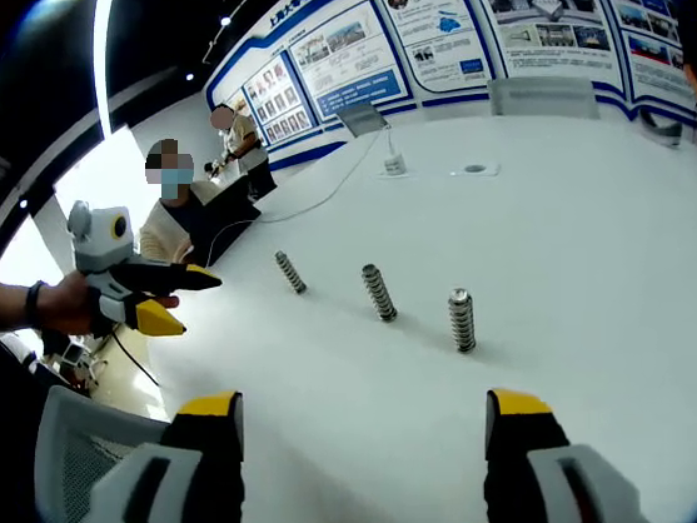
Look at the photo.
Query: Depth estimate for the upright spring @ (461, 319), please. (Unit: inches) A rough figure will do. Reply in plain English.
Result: It's roughly 6 in from the lens.
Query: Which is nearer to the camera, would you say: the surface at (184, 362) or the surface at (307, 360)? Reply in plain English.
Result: Going with the surface at (307, 360).
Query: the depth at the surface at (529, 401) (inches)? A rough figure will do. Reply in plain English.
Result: Looks like 3 in.
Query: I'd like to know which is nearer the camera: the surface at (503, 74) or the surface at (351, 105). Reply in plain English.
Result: Should be the surface at (503, 74).
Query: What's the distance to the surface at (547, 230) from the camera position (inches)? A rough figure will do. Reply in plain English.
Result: Somewhere near 9 in.
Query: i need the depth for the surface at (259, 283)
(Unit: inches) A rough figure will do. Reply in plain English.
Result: Approximately 15 in.
